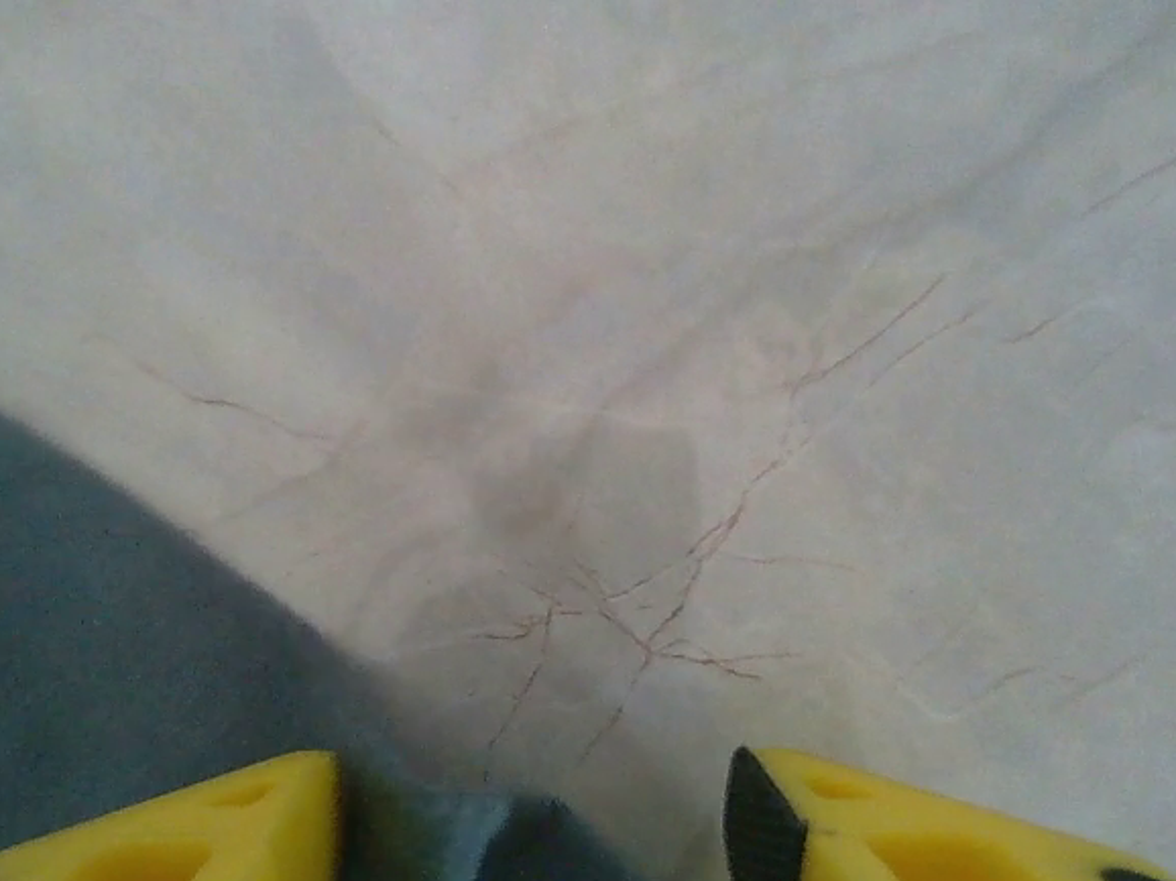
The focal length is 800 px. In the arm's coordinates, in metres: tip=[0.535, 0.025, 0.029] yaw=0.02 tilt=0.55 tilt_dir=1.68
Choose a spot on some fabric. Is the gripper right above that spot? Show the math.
Fabric: pixel (82, 666)
Spot straight below the gripper: (539, 775)
Error right in the image ≈ -0.055 m
Error up in the image ≈ 0.015 m
Image right, in the arm's axes = (cos(yaw), sin(yaw)) = (cos(0.02), sin(0.02)) = (1.000, 0.020)
Image up, in the arm's axes = (-sin(yaw), cos(yaw)) = (-0.020, 1.000)
Move = error right × image right + error up × image up = -0.055 × (1.000, 0.020) + 0.015 × (-0.020, 1.000) = (-0.055, 0.014) m
Target = tip + move = (0.535, 0.025) + (-0.055, 0.014) = (0.480, 0.039) m
Length of the move = √((-0.055)² + 0.014²) = 0.057 m
Lined up (within 0.02 m)? 0.057 ≥ 0.02, so no
